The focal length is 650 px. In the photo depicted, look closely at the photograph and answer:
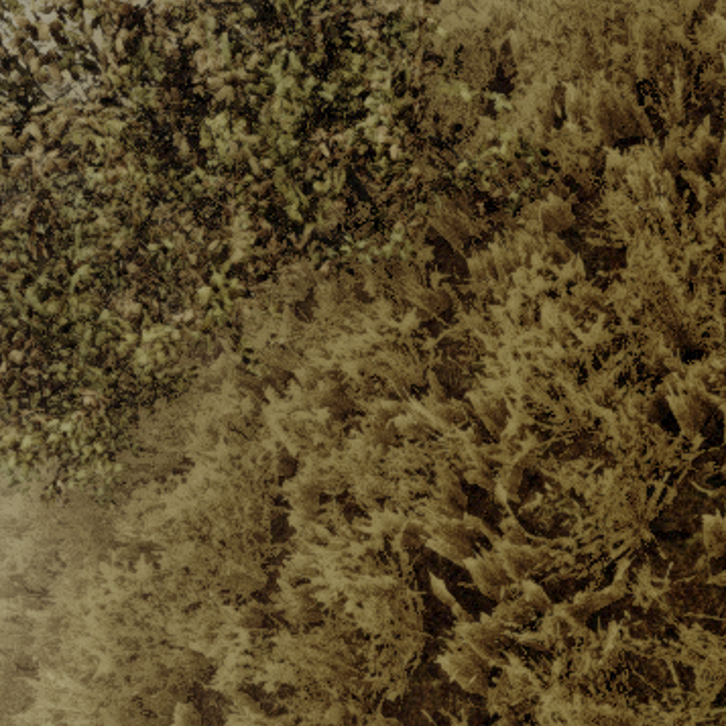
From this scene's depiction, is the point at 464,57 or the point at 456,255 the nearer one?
the point at 456,255

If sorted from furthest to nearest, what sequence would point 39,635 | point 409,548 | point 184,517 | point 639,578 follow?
point 39,635, point 184,517, point 409,548, point 639,578

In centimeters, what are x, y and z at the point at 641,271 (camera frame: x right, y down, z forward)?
(113, -36, 276)

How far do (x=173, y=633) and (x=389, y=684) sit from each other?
1.50m

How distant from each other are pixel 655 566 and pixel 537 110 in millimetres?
2826

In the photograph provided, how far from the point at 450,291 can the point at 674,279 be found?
4.83 feet

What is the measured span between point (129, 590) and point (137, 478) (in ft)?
3.67

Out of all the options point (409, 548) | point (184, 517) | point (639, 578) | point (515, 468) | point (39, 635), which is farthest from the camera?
point (39, 635)

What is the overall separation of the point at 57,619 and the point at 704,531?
462cm

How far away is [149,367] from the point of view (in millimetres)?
3590

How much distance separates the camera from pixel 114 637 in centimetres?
386

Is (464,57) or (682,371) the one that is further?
(464,57)

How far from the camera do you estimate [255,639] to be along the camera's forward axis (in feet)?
12.5

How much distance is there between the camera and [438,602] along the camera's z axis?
3.26 meters

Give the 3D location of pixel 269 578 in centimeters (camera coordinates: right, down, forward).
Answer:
(-59, 136, 398)

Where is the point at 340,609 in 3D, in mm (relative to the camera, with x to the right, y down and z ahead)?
(-122, 1272, 3272)

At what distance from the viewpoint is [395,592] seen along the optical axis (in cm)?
314

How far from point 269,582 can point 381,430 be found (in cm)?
120

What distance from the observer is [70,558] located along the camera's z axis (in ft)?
16.9

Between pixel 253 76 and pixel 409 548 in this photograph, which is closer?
pixel 253 76

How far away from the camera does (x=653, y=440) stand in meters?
2.89

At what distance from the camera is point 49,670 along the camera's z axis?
4.24 metres

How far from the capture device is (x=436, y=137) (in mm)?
3599
